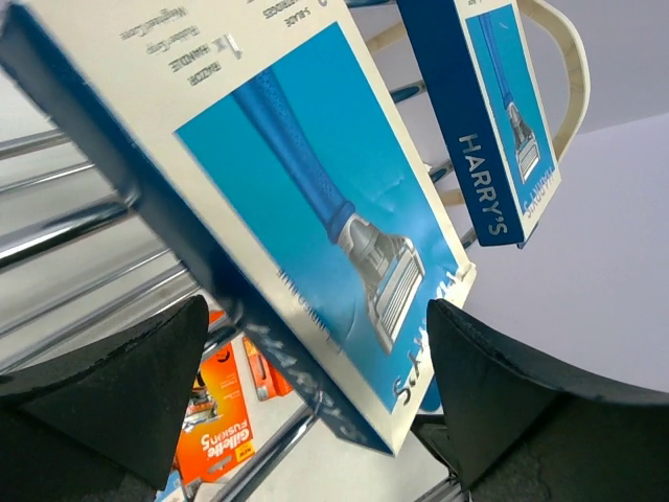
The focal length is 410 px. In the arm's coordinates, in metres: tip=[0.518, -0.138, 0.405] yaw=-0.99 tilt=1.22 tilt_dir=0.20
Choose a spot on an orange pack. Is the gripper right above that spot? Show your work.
Orange pack: pixel (216, 436)
Where the gripper would land: (318, 302)
Gap right in the picture ≈ 0.173 m, ignoring height (the point only appears left of the landing spot because of the viewpoint)
Gap up in the picture ≈ -0.142 m
Picture right, in the arm's axes = (cos(yaw), sin(yaw)) = (cos(-0.99), sin(-0.99)) = (0.549, -0.836)
Picture up, in the arm's axes = (-sin(yaw), cos(yaw)) = (0.836, 0.549)
Move = gap right * picture right + gap up * picture up = 0.173 * (0.549, -0.836) + (-0.142) * (0.836, 0.549) = (-0.024, -0.223) m
Target = tip + move = (0.518, -0.138) + (-0.024, -0.223) = (0.494, -0.361) m
Distance to move = sqrt((-0.024)^2 + (-0.223)^2) = 0.224 m
Lined up (within 0.02 m)? 0.224 >= 0.02, so no
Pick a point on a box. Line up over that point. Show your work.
Box: pixel (470, 46)
Where the gripper would land: (318, 302)
Gap right in the picture ≈ 0.105 m
Gap up in the picture ≈ 0.153 m
Picture right, in the arm's axes = (cos(yaw), sin(yaw)) = (cos(-0.99), sin(-0.99)) = (0.549, -0.836)
Picture up, in the arm's axes = (-sin(yaw), cos(yaw)) = (0.836, 0.549)
Move = gap right * picture right + gap up * picture up = 0.105 * (0.549, -0.836) + 0.153 * (0.836, 0.549) = (0.186, -0.004) m
Target = tip + move = (0.518, -0.138) + (0.186, -0.004) = (0.704, -0.142) m
Distance to move = sqrt(0.186^2 + (-0.004)^2) = 0.186 m
Lined up before moving (within 0.02 m)? 0.186 >= 0.02, so no
